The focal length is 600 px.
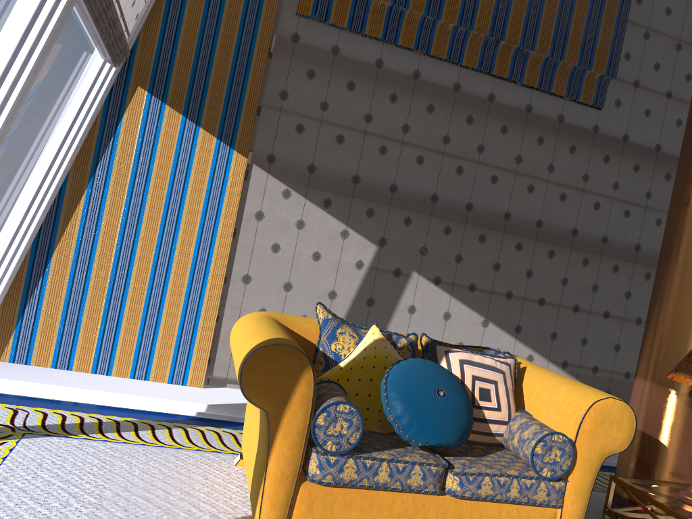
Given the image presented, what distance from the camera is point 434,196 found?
15.6 ft

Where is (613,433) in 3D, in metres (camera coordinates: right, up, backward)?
(1.16, -0.76, -2.73)

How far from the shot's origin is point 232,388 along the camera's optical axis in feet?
14.8

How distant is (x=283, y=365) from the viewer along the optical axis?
7.69ft

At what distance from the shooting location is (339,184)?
179 inches

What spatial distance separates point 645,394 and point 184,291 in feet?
10.0

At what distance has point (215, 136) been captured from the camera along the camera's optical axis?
4.25 metres

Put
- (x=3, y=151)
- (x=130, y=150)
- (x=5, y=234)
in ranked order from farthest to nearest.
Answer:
1. (x=3, y=151)
2. (x=5, y=234)
3. (x=130, y=150)

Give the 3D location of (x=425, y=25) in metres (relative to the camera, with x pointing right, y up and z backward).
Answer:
(0.51, 1.84, -4.58)

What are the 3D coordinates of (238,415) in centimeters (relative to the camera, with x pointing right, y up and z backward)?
(-80, -100, -400)

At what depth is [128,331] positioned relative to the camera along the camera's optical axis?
4170 millimetres

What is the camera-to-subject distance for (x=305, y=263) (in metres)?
4.51

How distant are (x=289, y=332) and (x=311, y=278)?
1404mm

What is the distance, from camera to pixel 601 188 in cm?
517

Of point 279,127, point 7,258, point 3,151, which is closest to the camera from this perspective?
point 7,258

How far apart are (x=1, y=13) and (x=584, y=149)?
2403cm

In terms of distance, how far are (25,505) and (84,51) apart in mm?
25150

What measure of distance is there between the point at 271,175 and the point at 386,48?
4.33 feet

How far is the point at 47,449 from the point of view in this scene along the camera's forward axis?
9.55ft

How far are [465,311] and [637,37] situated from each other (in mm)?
2814

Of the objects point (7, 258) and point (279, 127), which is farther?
point (279, 127)

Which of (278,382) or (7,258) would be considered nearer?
(278,382)

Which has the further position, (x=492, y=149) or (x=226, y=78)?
(x=492, y=149)
